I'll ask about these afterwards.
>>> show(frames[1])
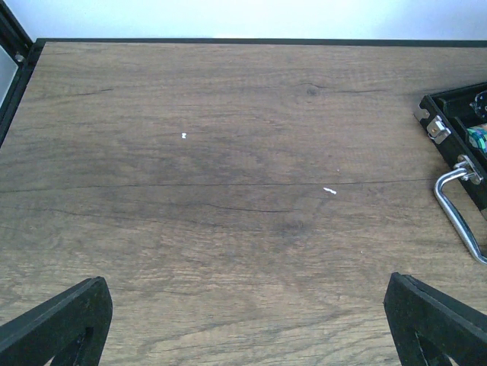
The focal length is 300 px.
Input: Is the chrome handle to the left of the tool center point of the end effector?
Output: no
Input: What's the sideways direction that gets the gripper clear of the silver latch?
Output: left
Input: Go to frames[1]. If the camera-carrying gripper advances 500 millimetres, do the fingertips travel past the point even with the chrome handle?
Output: yes
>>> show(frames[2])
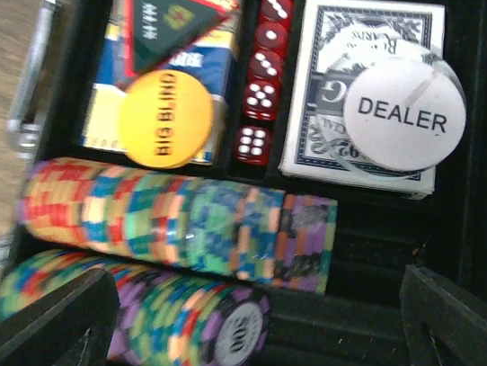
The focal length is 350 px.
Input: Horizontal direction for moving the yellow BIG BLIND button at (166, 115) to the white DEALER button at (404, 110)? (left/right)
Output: right
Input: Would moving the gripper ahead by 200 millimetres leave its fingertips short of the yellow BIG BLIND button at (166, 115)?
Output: no
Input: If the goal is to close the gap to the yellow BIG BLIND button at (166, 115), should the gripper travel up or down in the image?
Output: up
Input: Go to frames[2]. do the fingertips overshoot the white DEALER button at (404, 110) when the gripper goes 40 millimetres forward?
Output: no
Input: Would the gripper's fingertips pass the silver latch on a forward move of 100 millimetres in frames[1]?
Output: no
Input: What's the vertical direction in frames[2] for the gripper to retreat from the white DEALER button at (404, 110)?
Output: down
